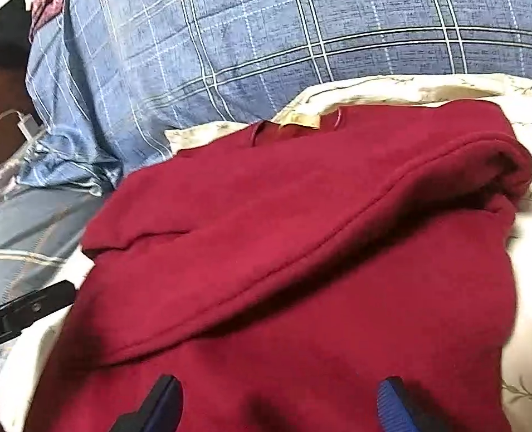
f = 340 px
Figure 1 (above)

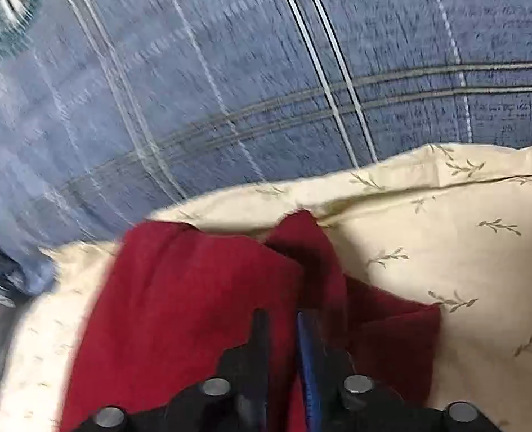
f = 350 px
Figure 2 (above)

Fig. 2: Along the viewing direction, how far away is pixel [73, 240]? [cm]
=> 35.2 centimetres.
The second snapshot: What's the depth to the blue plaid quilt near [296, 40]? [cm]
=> 18.8 centimetres.
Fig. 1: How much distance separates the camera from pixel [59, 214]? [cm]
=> 50.1 centimetres.
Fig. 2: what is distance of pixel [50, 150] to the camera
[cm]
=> 28.9 centimetres.
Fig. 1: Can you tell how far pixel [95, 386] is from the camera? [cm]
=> 18.9 centimetres.
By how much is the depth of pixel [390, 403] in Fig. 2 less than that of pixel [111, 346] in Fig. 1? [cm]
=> 13.2 centimetres.
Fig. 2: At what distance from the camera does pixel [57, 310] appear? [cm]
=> 34.3 centimetres.
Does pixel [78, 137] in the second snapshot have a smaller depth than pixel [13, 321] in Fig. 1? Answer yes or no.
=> No.
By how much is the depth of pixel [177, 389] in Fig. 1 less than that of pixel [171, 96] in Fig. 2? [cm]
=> 13.2 centimetres.
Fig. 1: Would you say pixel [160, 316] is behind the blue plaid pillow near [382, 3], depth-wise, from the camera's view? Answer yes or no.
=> No.
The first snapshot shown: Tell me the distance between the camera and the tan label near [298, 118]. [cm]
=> 35.4 centimetres.
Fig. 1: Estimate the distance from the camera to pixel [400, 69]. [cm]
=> 33.4 centimetres.
